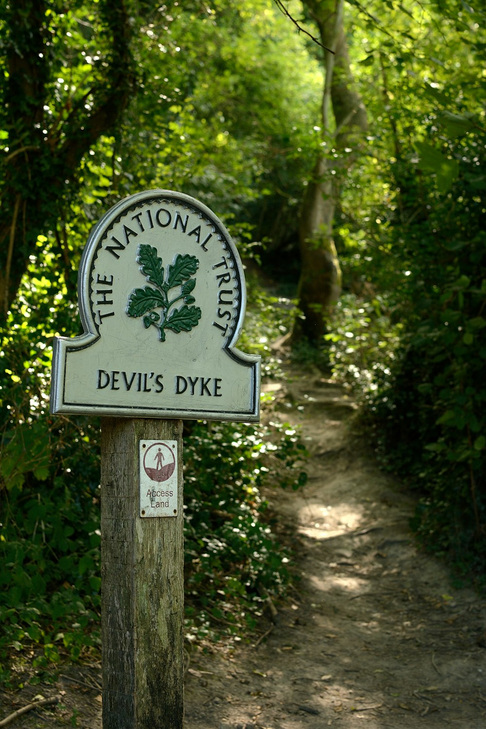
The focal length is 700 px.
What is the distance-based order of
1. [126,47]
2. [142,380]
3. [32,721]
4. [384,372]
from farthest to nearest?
1. [384,372]
2. [126,47]
3. [32,721]
4. [142,380]

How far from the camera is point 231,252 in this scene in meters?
2.93

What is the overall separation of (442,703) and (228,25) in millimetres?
15710

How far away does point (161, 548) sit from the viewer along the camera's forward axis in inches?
108

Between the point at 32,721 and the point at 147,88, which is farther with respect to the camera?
the point at 147,88

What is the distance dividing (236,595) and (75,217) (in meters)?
3.45

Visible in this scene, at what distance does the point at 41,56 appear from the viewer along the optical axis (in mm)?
5922

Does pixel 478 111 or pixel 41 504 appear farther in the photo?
pixel 478 111

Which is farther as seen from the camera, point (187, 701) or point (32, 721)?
point (187, 701)

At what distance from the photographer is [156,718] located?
2676mm

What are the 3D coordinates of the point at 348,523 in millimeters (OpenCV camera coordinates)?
(1247, 1880, 8344)

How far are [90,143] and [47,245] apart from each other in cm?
96

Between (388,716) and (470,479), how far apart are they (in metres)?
2.80

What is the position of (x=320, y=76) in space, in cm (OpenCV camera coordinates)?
(263, -977, 2389)

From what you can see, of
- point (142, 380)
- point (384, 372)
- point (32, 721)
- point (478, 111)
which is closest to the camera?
point (142, 380)

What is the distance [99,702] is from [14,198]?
12.8 feet

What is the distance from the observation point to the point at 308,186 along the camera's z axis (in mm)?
14820

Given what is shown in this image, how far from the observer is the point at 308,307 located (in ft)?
48.6

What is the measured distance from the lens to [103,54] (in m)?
6.40

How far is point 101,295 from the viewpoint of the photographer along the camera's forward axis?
2627 mm

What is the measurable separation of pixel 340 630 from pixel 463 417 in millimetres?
2073

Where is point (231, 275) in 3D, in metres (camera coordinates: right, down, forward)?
(-0.05, -0.37, 2.92)

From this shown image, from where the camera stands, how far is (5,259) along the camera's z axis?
18.6 feet
